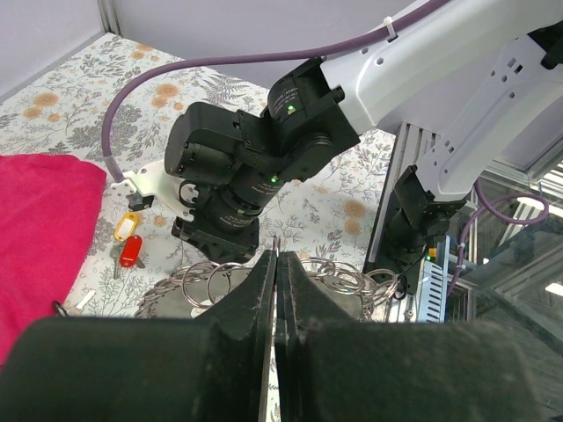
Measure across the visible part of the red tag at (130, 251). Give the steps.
True size ≈ 4.7 cm
Opposite edges: (125, 266), (136, 235)
Apparent size = √((136 − 125)² + (266 − 235)²) = 33 px
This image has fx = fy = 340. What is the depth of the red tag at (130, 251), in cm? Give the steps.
Distance = focal length × true size / apparent size = 340 × 4.7 / 33 = 48.4 cm
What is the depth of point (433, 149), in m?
0.441
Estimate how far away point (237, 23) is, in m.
0.725
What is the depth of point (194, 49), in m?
0.805
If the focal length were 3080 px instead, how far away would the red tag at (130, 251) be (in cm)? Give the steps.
Distance = focal length × true size / apparent size = 3080 × 4.7 / 33 = 438.7 cm
